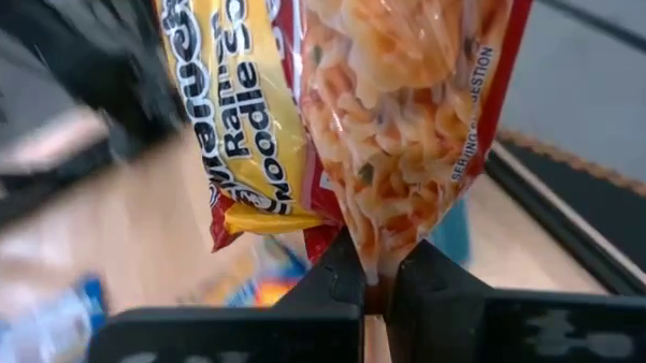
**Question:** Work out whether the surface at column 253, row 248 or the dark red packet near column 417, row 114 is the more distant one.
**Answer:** The surface at column 253, row 248

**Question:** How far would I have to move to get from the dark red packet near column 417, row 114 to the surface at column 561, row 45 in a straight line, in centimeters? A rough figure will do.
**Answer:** Approximately 187 centimeters

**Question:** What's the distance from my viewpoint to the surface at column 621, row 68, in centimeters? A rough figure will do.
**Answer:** Approximately 137 centimeters

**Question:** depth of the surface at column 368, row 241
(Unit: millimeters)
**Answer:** Approximately 77 millimeters

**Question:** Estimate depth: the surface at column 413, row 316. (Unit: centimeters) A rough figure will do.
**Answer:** Approximately 6 centimeters

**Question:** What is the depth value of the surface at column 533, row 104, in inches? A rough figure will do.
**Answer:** Approximately 55 inches

